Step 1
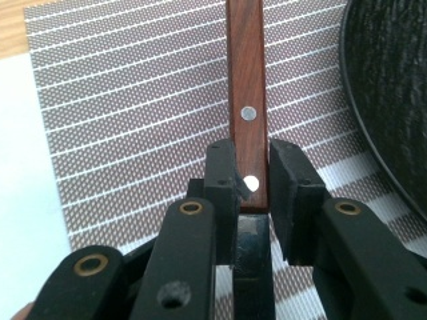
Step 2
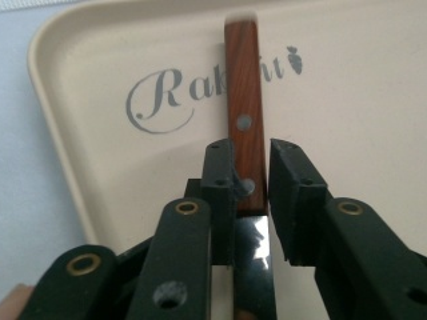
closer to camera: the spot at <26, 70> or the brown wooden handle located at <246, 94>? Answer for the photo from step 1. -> Of the spot at <26, 70> and the brown wooden handle located at <246, 94>, the lower depth value goes to the brown wooden handle located at <246, 94>.
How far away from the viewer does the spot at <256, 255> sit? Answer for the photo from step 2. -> The spot at <256, 255> lies at roughly 8.7 centimetres from the camera.
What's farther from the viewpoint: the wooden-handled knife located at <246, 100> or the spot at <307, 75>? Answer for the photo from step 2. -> Seen from the camera, of the wooden-handled knife located at <246, 100> and the spot at <307, 75> the further one is the spot at <307, 75>.
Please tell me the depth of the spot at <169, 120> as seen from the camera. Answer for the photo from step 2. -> In camera coordinates, the spot at <169, 120> has a depth of 12.6 centimetres.
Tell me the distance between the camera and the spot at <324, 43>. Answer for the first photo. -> From where the picture was taken, the spot at <324, 43> is about 16.2 centimetres away.
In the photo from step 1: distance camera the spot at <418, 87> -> From the lens, the spot at <418, 87> is about 14.1 centimetres away.
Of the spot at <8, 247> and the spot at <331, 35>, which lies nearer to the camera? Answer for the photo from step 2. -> Looking at the spot at <8, 247> and the spot at <331, 35>, what sits nearer the lens is the spot at <8, 247>.
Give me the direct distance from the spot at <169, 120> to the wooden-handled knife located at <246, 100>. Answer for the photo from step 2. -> The distance of the spot at <169, 120> from the wooden-handled knife located at <246, 100> is about 3.8 centimetres.
